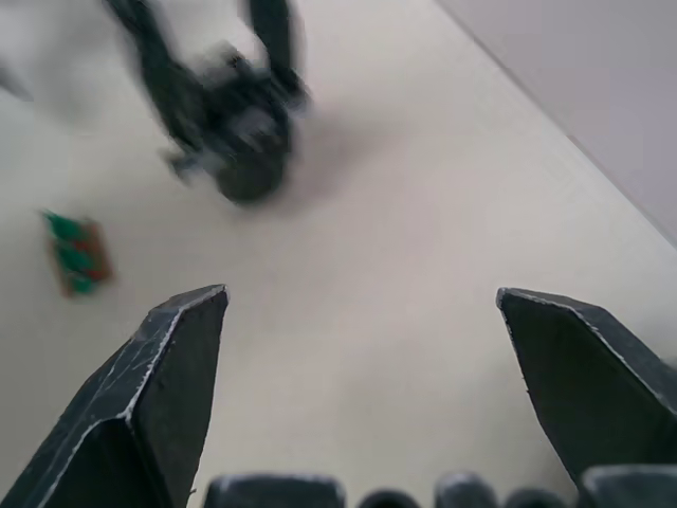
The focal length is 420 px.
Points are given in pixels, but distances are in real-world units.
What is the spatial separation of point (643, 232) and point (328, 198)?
0.614ft

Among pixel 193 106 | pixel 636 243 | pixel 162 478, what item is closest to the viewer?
pixel 162 478

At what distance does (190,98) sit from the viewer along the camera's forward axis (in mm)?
174

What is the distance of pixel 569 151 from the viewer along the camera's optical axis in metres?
0.259

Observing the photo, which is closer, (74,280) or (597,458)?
(597,458)

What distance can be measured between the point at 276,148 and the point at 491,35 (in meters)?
0.191

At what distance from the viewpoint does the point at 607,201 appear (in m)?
0.246

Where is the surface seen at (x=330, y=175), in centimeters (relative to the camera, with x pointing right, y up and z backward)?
(-0.6, 4.6, -24.8)

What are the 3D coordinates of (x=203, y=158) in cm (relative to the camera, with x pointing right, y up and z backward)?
(-6.3, 4.3, -19.0)

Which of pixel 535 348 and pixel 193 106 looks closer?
pixel 535 348

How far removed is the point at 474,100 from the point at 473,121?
0.058ft

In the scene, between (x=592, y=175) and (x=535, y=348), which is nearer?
(x=535, y=348)

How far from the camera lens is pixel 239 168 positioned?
0.688 feet

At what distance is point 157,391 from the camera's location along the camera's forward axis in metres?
0.062

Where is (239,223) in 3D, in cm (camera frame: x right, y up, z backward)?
(-5.8, 1.6, -23.9)

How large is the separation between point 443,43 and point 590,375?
0.278 m

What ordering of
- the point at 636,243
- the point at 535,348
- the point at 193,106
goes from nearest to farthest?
1. the point at 535,348
2. the point at 193,106
3. the point at 636,243

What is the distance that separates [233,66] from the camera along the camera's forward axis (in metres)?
0.194

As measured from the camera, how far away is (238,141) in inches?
7.70

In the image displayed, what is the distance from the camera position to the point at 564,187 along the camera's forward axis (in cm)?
24.9

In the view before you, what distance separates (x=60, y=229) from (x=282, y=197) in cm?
12.5

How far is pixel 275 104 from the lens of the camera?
0.657ft
